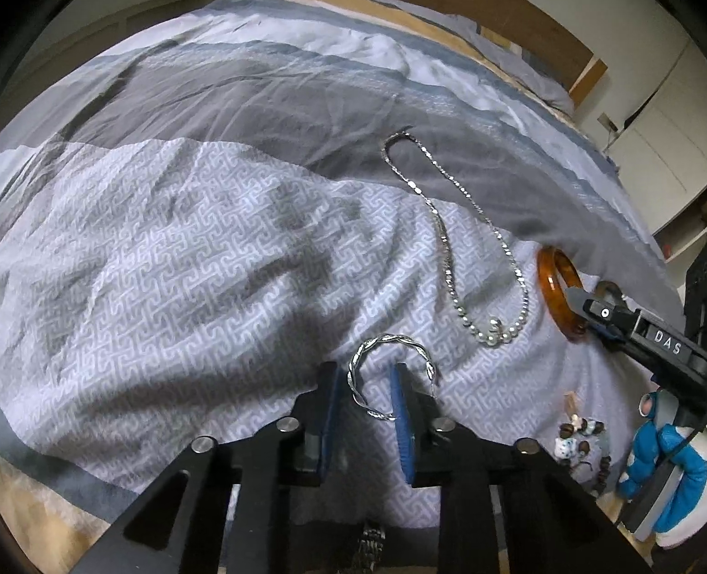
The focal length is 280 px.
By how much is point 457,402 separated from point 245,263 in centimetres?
10.7

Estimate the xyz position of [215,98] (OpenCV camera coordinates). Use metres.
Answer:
(-0.108, -0.148, 0.162)

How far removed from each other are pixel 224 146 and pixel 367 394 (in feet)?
0.50

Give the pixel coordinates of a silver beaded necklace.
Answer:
(447, 248)

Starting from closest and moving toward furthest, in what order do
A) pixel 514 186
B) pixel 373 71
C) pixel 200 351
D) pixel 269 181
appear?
pixel 200 351
pixel 269 181
pixel 514 186
pixel 373 71

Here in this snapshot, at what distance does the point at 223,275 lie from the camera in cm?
10.3

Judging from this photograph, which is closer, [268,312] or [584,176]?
[268,312]

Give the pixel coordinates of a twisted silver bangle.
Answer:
[358,375]

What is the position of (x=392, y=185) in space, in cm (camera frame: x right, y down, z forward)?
(2.3, -6.2, 16.3)

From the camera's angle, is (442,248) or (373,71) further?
(373,71)

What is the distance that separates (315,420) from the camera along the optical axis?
0.08m

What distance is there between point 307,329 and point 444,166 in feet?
0.54

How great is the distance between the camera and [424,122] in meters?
0.22

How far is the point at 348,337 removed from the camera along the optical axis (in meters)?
0.11

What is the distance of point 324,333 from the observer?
0.345ft

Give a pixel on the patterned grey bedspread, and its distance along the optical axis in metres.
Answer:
[175,263], 0.101 metres

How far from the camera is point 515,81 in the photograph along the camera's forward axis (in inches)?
31.87

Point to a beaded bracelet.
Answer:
(580, 440)

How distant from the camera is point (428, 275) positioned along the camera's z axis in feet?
0.44

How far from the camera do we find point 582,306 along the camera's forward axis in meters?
0.15

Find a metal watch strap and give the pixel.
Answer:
[370, 541]

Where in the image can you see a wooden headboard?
(515,30)

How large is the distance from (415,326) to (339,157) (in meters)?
0.11
